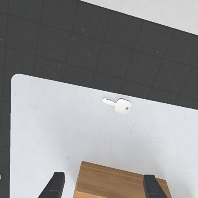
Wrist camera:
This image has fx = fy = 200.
Does the spot at pixel (177, 188) appear closer to the camera than the key near (119, 105) in this picture?

no

In this picture, how far from the camera is the block near (111, 193) (cm)? No need to be exact. Don't use digits.

twenty-eight centimetres

Nearer to camera: the spot at pixel (40, 133), or the spot at pixel (185, 33)?

the spot at pixel (185, 33)

